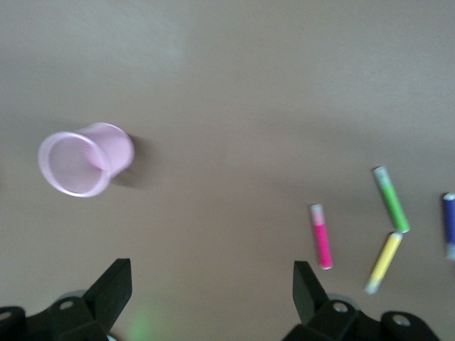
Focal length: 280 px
- Sideways and up-down adjustment to point the claw at the pink cup located at (x=84, y=157), in millimetres?
- 227 mm left and 63 mm up to line up with the pink cup located at (x=84, y=157).
- Can you see a pink marker? (Y/N)
- Y.
